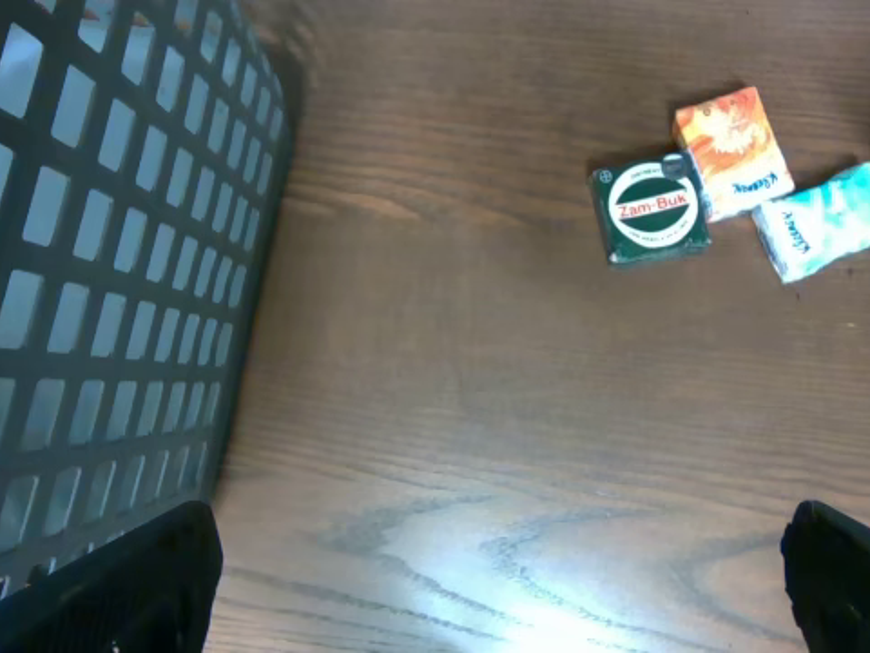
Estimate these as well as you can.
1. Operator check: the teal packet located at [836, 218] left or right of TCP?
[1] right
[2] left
1
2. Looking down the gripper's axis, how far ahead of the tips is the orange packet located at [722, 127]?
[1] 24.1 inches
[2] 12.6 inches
2
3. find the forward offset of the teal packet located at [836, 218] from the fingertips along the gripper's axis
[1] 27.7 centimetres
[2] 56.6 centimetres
1
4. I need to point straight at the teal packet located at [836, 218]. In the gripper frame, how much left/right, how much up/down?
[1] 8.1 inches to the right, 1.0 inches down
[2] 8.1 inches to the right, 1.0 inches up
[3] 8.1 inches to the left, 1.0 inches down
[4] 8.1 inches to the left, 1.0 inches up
1
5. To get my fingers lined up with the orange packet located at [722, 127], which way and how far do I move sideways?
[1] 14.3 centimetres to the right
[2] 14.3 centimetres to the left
1
